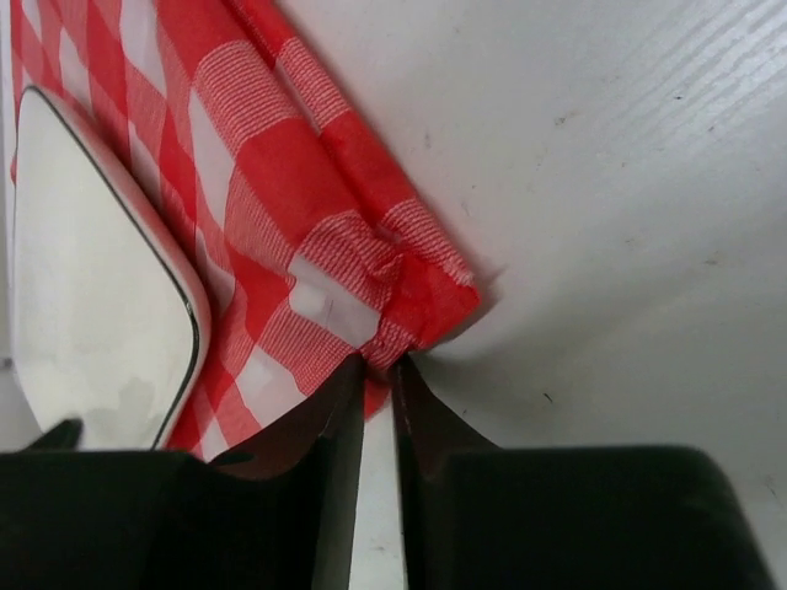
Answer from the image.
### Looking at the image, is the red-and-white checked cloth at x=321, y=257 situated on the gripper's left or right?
Left.

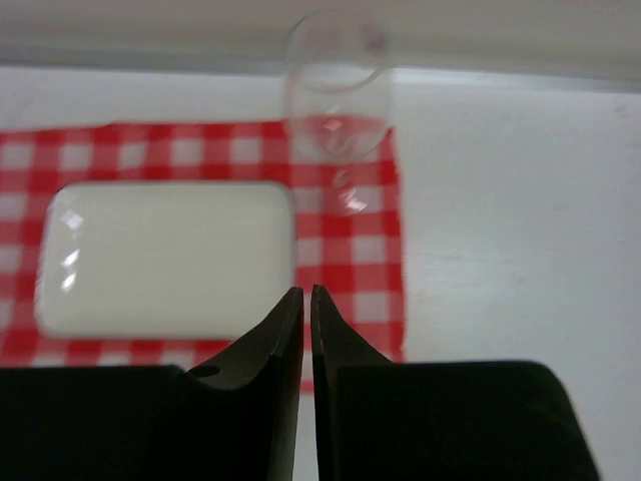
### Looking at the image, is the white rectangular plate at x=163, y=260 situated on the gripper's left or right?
Left.

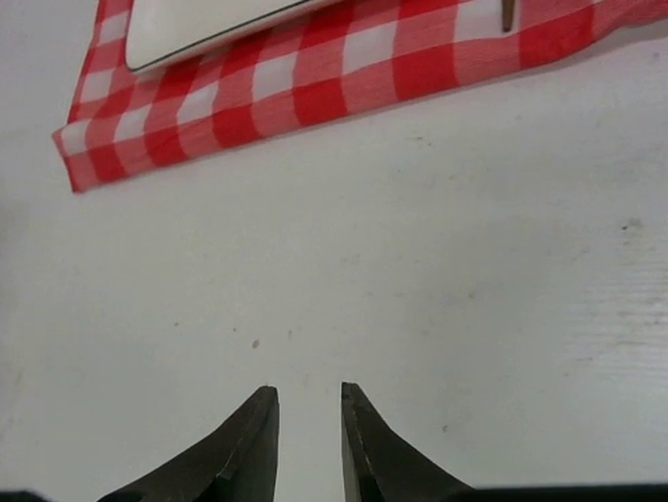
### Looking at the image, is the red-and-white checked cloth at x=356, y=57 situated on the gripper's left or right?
Right.

